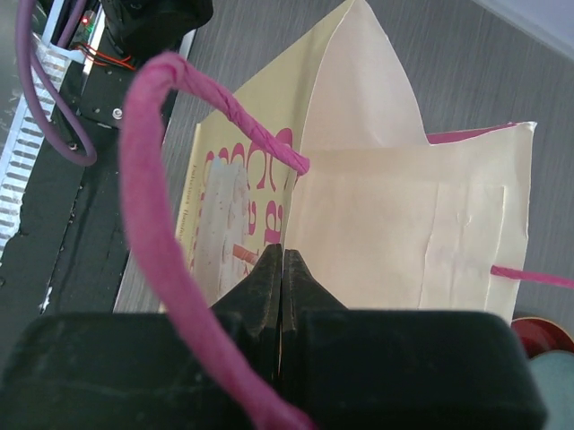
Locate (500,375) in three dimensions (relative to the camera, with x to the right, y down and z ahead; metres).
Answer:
(0.019, 0.014, 0.030)

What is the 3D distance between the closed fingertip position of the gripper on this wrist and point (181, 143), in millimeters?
266

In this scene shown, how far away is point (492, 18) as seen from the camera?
0.509m

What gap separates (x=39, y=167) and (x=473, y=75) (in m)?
0.552

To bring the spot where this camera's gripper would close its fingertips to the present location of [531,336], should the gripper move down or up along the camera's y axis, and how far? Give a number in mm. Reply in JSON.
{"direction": "down", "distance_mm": 172}

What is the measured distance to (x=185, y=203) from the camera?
0.359 meters

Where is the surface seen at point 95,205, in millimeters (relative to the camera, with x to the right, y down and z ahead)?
(-191, -9, 345)

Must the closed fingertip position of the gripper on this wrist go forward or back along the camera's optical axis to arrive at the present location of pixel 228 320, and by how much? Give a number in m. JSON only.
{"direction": "back", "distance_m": 0.109}

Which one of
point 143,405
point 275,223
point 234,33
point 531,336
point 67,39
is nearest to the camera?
point 143,405

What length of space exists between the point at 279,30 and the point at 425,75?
0.209 m

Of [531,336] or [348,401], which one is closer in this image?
[348,401]

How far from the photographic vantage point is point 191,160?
1.203 ft

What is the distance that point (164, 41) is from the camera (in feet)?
0.956

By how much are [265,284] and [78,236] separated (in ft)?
1.028

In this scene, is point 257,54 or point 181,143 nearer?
point 181,143

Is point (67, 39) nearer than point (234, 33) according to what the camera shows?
Yes

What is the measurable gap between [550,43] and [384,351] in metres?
0.716

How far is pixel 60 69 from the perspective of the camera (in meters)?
0.331

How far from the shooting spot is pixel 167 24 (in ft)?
0.867

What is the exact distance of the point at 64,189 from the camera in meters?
0.334

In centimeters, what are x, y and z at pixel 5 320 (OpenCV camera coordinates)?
(-26.1, 9.8, 32.1)

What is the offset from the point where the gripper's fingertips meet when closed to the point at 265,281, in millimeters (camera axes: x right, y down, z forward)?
(-4, 1, -48)

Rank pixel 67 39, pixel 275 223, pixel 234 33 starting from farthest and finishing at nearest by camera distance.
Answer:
pixel 234 33
pixel 67 39
pixel 275 223

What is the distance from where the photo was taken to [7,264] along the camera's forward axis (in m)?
0.320

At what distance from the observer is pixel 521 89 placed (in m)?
0.531

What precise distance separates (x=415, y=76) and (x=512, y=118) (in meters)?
0.183

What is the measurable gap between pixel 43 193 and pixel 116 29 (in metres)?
0.165
